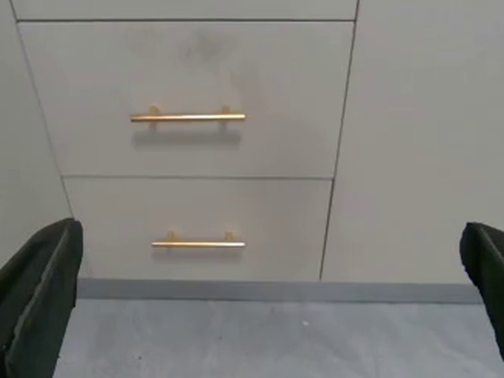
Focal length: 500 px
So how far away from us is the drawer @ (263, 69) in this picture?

61.1 cm.

